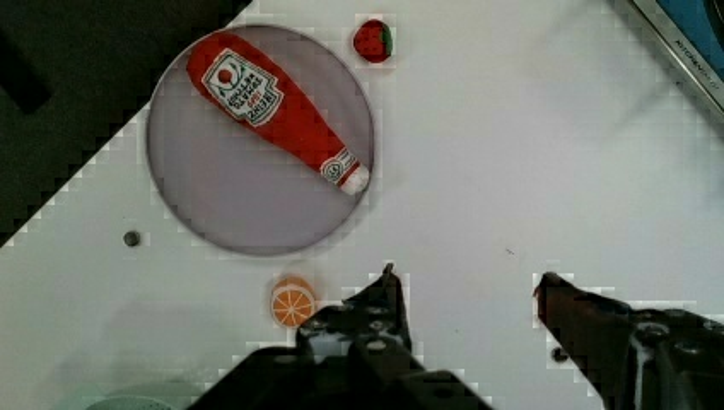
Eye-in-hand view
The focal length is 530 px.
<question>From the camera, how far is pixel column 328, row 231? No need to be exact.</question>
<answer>49 centimeters</answer>
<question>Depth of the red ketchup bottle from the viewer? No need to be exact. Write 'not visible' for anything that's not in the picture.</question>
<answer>45 centimeters</answer>
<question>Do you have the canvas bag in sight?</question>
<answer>no</answer>
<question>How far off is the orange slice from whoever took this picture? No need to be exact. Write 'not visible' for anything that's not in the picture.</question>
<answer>49 centimeters</answer>
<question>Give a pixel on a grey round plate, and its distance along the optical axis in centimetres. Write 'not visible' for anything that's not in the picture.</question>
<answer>column 255, row 205, 49 centimeters</answer>
